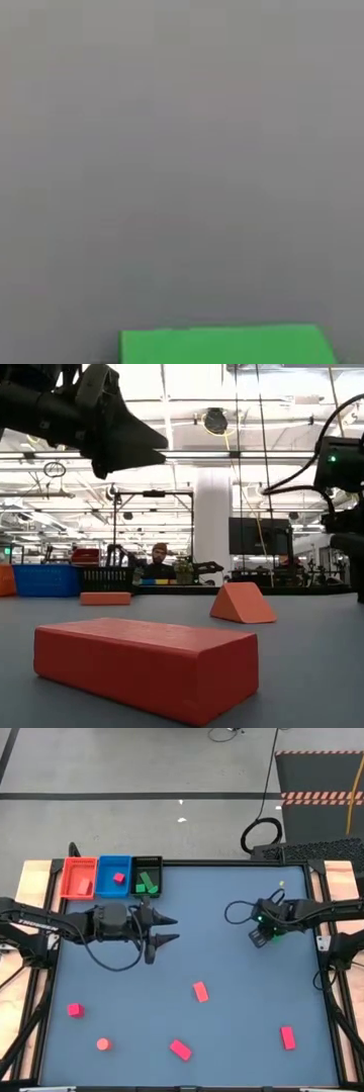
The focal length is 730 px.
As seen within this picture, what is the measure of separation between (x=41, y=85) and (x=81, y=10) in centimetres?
1.3

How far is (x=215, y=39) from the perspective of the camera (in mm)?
115

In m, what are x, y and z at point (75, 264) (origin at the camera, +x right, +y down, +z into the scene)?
(-0.016, 0.013, 0.108)

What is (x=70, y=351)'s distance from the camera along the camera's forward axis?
10.7 centimetres

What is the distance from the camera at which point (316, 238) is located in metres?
0.11

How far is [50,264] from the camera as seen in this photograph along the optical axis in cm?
10.8

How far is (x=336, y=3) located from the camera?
0.12 meters

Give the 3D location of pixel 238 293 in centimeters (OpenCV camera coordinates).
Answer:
(0.8, 1.7, 11.1)

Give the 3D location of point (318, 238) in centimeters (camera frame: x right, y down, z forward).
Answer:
(2.1, 0.9, 11.3)

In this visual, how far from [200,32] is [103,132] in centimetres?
2.1

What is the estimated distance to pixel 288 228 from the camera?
0.11 meters

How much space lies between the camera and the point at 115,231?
11.0 centimetres

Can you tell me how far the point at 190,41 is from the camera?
4.50 inches

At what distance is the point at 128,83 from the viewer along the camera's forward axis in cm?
11.2

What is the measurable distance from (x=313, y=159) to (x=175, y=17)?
0.100 ft
